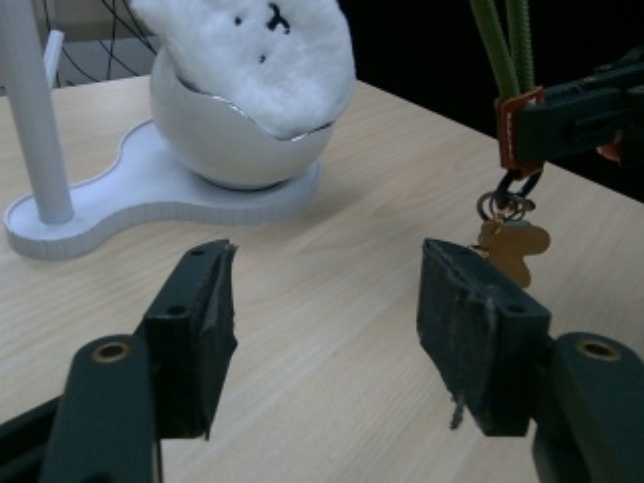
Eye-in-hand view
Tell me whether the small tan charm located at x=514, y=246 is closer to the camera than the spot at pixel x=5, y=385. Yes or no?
no
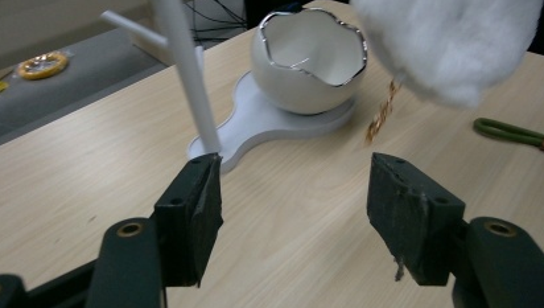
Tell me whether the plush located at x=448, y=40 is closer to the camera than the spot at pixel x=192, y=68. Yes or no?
yes
